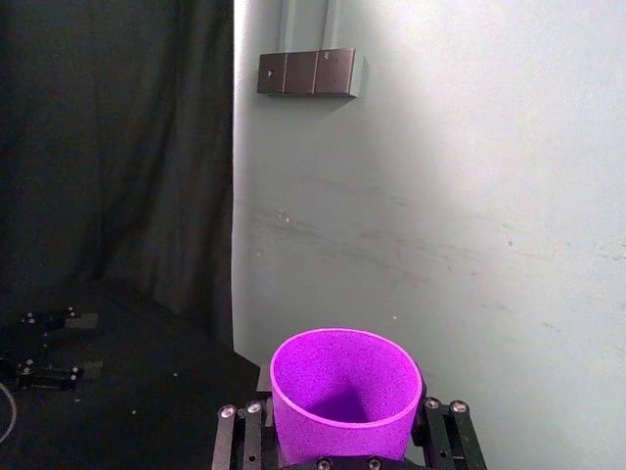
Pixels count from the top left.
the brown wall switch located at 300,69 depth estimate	849 millimeters
